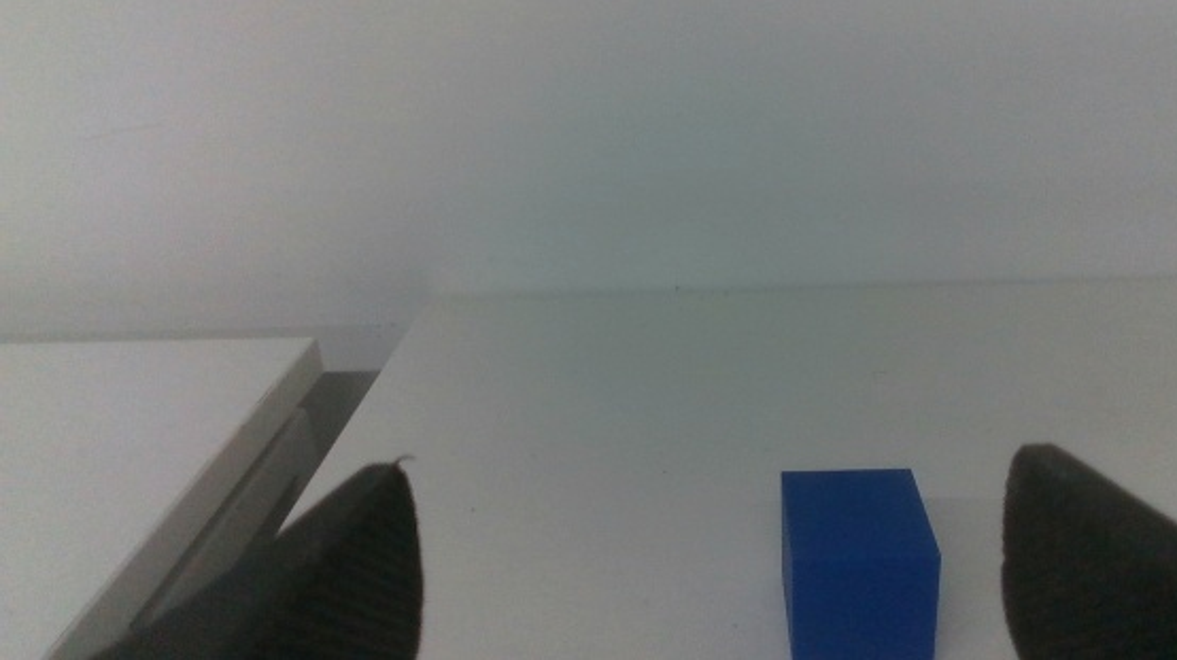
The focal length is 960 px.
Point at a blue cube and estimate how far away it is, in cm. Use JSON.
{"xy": [859, 563], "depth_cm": 31.6}
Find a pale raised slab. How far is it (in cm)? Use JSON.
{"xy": [128, 436], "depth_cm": 51.6}
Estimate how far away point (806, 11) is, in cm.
57.0
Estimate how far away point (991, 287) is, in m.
0.63
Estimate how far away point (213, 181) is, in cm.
63.1
